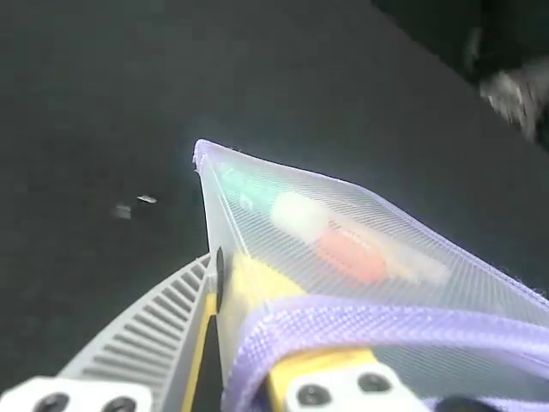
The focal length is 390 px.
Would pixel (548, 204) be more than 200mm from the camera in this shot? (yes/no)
yes

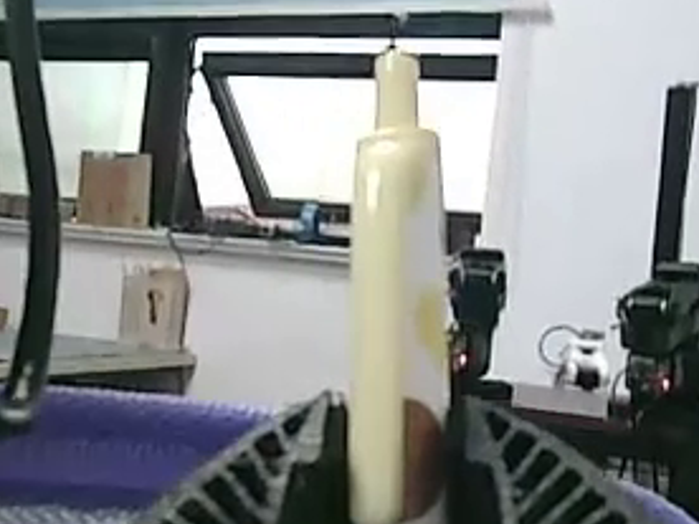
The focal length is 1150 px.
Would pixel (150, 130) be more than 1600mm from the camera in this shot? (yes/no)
yes

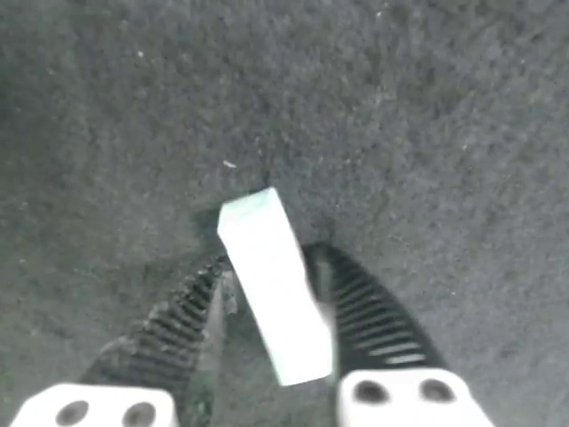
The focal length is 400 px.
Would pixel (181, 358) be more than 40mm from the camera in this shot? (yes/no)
yes

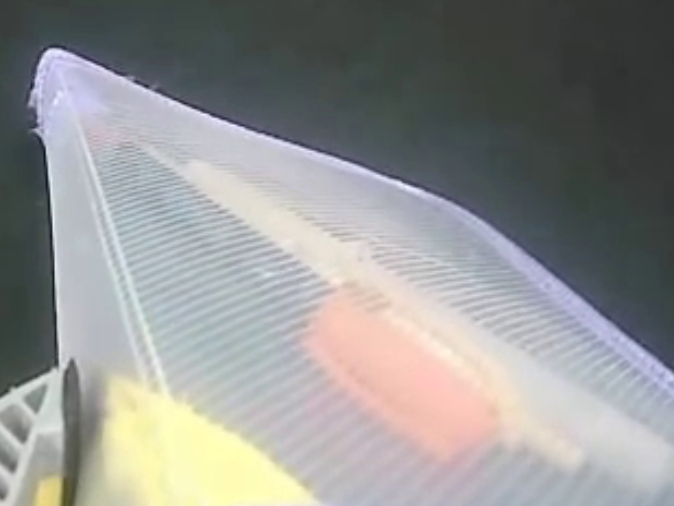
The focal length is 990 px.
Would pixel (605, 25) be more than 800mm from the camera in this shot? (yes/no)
no

